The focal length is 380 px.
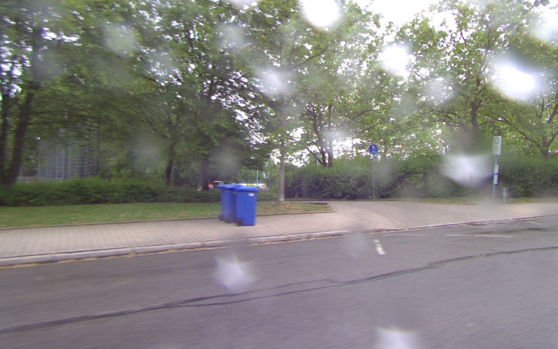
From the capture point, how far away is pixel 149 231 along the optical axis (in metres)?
9.50

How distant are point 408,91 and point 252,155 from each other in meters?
8.49

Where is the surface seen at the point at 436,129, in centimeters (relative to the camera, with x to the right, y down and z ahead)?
(1670, -456, 3941)

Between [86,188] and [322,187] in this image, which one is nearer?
[86,188]

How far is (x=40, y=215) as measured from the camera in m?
10.9

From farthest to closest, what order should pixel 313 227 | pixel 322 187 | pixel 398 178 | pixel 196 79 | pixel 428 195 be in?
pixel 322 187 → pixel 398 178 → pixel 428 195 → pixel 196 79 → pixel 313 227

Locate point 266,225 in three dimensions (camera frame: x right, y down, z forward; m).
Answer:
(-0.33, 1.33, 10.59)

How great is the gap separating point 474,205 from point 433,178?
461 centimetres

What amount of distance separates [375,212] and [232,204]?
5.24 m

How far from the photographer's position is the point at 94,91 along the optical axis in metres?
13.9

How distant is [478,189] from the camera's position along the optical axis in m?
22.2

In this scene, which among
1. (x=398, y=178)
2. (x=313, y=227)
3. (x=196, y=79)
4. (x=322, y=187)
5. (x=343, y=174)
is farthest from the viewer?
(x=322, y=187)

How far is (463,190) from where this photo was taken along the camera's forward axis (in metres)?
20.8

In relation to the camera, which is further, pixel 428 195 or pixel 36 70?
pixel 428 195

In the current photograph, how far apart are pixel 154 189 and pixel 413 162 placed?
519 inches

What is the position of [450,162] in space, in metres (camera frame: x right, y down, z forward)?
(9.68, -0.63, 20.93)

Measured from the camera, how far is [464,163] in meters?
21.3

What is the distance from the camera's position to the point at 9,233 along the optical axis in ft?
29.3

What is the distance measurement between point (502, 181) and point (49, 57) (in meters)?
23.1

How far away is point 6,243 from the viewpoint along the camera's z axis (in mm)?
8009

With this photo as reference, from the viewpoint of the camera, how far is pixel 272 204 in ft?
47.0

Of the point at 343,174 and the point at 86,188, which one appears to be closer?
the point at 86,188

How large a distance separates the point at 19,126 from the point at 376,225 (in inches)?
491
